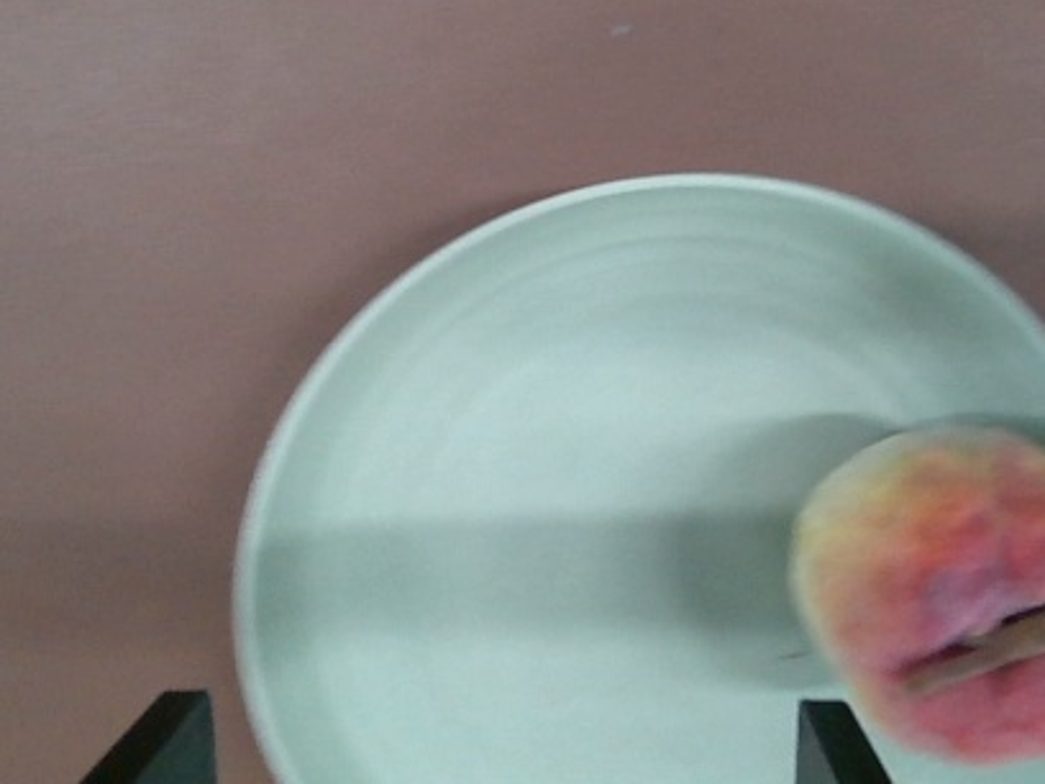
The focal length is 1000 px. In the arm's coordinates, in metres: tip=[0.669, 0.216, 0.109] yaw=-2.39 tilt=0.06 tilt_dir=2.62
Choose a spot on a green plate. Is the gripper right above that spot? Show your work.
Green plate: pixel (523, 508)
Going straight down, the gripper lands at: (528, 509)
Offset right in the picture ~ -0.001 m
Offset up in the picture ~ 0.000 m
Picture right, in the arm's axes = (cos(yaw), sin(yaw)) = (cos(-2.39), sin(-2.39)) = (-0.731, -0.683)
Picture up, in the arm's axes = (-sin(yaw), cos(yaw)) = (0.683, -0.731)
Move = offset right * picture right + offset up * picture up = -0.001 * (-0.731, -0.683) + 0.000 * (0.683, -0.731) = (0.001, 0.001) m
Target = tip + move = (0.669, 0.216) + (0.001, 0.001) = (0.670, 0.217) m
Distance to move = sqrt(0.001**2 + 0.001**2) = 0.001 m
Lined up (within 0.02 m)? 0.001 < 0.02, so yes
